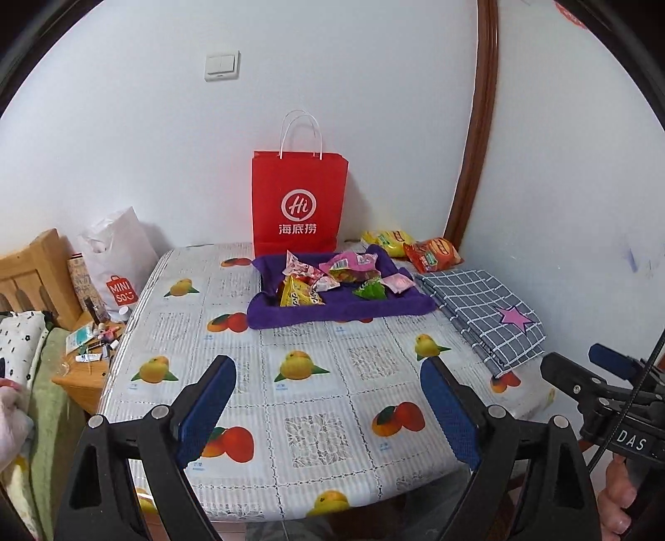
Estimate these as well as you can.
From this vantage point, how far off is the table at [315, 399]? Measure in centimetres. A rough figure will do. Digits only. 34
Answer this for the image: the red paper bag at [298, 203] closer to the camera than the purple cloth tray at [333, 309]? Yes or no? No
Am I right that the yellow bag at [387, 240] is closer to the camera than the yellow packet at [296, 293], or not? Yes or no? No
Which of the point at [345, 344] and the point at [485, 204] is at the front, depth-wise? point at [345, 344]
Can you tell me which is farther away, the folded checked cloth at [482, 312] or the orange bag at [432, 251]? orange bag
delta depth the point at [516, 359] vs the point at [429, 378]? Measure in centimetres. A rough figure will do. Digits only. 29
